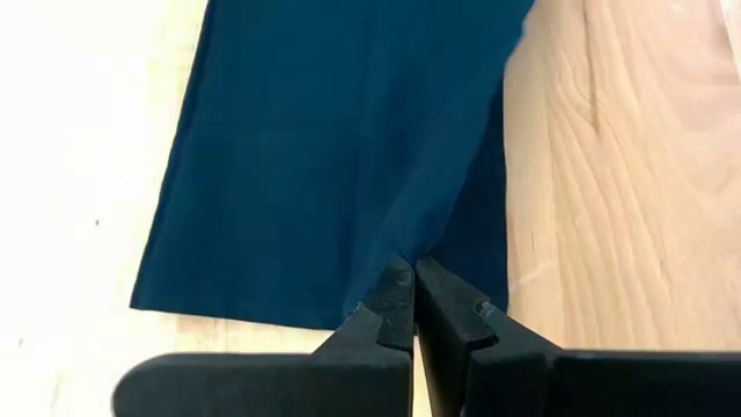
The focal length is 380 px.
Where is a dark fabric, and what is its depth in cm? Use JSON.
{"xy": [343, 102], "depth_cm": 23.4}
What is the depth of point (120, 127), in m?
0.27
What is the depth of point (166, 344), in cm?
21.5
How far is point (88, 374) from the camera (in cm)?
21.9
